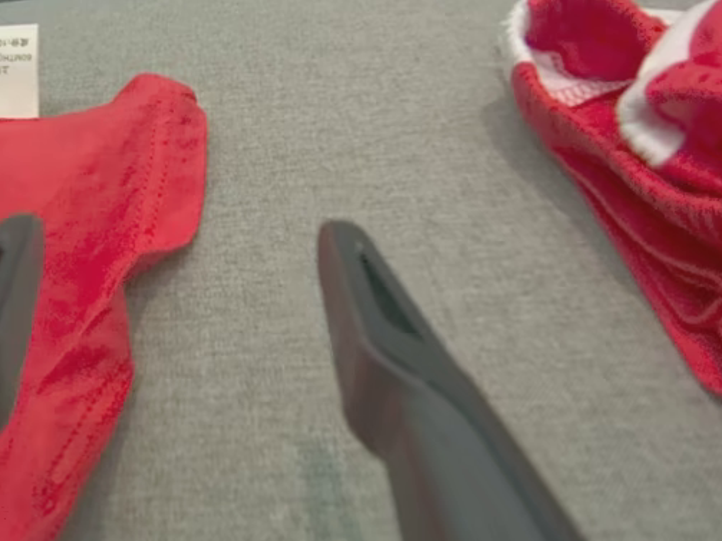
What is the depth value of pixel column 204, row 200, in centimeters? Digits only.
19.7
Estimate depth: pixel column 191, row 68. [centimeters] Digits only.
24.9
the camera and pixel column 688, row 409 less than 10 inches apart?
yes
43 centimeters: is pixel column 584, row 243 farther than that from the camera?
no
